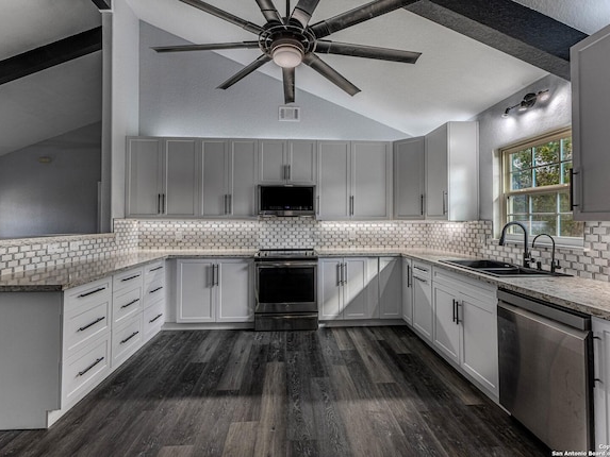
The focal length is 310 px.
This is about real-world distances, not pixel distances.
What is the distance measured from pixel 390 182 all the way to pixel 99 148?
11.4 ft

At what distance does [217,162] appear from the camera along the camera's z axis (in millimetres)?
3873

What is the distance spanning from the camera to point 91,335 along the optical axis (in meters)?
2.21

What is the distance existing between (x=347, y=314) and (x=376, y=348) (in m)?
0.64

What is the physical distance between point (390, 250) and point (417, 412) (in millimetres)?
2338

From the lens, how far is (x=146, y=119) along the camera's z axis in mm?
4138

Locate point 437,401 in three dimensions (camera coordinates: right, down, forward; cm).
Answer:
(93, 122, 216)

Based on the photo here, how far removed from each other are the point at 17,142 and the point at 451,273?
12.3ft

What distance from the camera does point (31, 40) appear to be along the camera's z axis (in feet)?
8.73

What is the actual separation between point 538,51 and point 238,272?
325 centimetres

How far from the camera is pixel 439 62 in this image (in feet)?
9.01

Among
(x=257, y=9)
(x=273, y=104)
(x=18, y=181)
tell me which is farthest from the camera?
(x=273, y=104)

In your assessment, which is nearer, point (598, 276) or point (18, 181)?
point (598, 276)

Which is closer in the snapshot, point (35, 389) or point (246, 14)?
point (35, 389)

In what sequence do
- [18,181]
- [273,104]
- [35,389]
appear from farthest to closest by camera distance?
[273,104] > [18,181] > [35,389]

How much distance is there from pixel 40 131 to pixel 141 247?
1783 mm

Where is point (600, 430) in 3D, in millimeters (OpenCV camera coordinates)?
(1340, 919, 1390)

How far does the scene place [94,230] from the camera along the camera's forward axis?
3263mm

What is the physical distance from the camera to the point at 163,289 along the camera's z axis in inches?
137

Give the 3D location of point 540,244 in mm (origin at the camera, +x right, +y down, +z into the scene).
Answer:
(1913, 135, 2495)

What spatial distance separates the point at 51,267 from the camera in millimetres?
2549

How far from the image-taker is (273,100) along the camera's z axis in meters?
4.27

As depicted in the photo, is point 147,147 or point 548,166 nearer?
point 548,166
